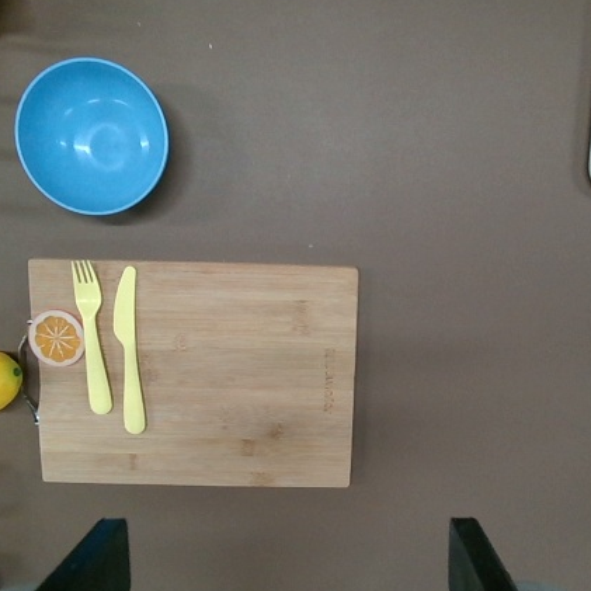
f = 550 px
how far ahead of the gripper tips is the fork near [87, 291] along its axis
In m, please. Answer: 0.382 meters.
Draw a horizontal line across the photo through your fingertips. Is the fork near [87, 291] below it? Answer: No.
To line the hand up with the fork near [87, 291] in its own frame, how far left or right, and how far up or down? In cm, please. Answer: 22.6 centimeters to the left, 6.2 centimeters up.
